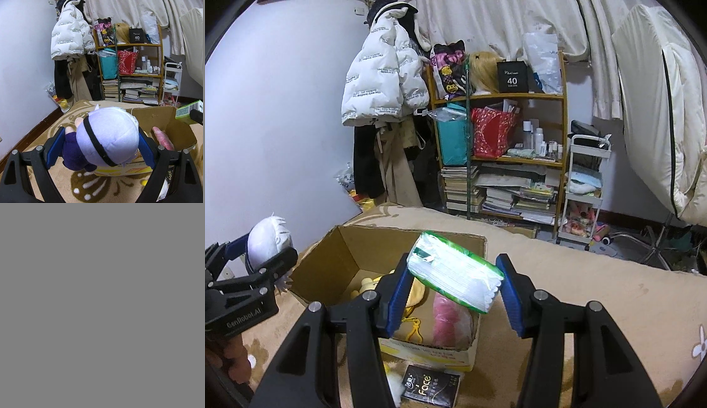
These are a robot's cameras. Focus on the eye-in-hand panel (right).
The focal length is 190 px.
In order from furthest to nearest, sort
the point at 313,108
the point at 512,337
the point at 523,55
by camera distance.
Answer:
the point at 313,108
the point at 523,55
the point at 512,337

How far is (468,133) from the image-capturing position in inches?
35.82

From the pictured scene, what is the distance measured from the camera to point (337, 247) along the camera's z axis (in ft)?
0.919

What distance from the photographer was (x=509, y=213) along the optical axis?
3.441ft

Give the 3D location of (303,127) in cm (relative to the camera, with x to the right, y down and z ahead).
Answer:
(-92.6, -49.5, 82.7)

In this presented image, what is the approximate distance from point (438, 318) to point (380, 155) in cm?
102.2

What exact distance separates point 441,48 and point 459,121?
41.2 centimetres

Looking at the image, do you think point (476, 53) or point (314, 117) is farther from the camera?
point (314, 117)

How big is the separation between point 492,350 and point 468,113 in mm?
926

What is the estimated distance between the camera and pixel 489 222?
1.148 metres

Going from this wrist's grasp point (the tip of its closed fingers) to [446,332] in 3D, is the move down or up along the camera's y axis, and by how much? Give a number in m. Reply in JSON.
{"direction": "down", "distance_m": 0.112}

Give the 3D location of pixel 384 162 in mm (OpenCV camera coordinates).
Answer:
(-419, -271, 1077)

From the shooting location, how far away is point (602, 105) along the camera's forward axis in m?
0.639

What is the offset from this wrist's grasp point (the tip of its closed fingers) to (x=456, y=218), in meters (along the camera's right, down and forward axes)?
(0.000, -0.009, 0.387)

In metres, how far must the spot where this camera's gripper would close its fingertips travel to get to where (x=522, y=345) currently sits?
0.184

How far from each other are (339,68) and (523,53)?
1.163 m

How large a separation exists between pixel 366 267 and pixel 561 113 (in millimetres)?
1144

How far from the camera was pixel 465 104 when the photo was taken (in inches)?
35.13

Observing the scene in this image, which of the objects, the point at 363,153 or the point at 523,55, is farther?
the point at 363,153

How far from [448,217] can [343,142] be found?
3.363 ft

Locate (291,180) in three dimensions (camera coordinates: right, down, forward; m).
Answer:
(-0.988, -0.167, 0.848)

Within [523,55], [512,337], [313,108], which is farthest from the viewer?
[313,108]

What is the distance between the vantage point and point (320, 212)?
1.060m

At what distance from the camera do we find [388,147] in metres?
1.030

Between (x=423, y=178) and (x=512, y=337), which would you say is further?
(x=423, y=178)

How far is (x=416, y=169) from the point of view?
1178 millimetres

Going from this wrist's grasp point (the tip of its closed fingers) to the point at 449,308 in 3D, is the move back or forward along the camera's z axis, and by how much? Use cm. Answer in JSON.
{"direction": "forward", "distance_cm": 9.5}
